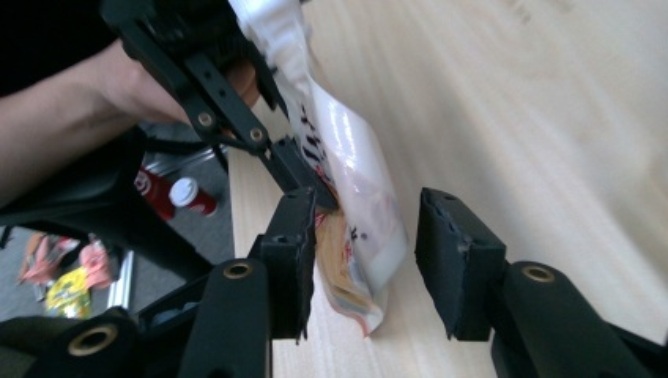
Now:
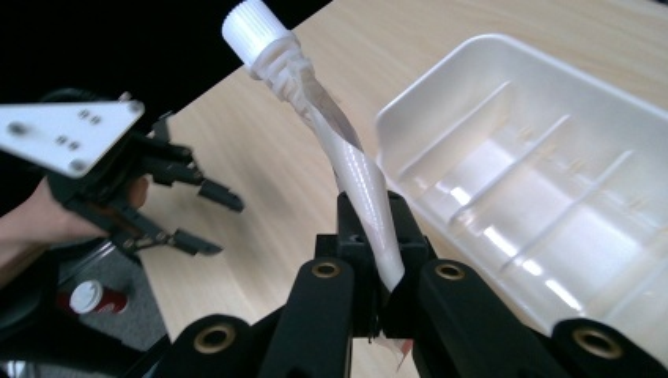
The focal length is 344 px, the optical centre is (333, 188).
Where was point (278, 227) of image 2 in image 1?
[420, 176]
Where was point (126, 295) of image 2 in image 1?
[216, 201]
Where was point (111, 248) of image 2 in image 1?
[212, 153]
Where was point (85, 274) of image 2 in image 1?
[188, 171]
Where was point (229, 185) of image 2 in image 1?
[361, 100]
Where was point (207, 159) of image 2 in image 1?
[339, 61]
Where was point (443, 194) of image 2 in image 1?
out of view
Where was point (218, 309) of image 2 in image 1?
hidden
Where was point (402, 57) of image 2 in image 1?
out of view
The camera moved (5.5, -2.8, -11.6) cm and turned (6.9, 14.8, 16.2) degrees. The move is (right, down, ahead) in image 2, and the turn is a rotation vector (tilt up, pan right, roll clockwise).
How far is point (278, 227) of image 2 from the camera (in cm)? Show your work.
In image 1: (420, 176)
Lens distortion: small
Without the rotation = (420, 176) rotated by (-6.9, -14.8, -16.2) degrees = (330, 206)
Parallax in x = 330 - 278 = 52 px
Pixels from centre = 330 - 333 = -3 px
Depth = (focal length * move right - pixels from centre * move ahead) / parallax = (344 * 5.5 - (-3) * (-11.6)) / 52 = (1892 - 34.8) / 52 = 1857.2 / 52 = 35.7 cm
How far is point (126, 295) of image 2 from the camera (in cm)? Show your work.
In image 1: (216, 201)
Lens distortion: small
Without the rotation = (216, 201) rotated by (-6.9, -14.8, -16.2) degrees = (119, 298)
Parallax in x = 119 - 126 = -7 px, too small to triangulate
Depth: about 113.3 cm
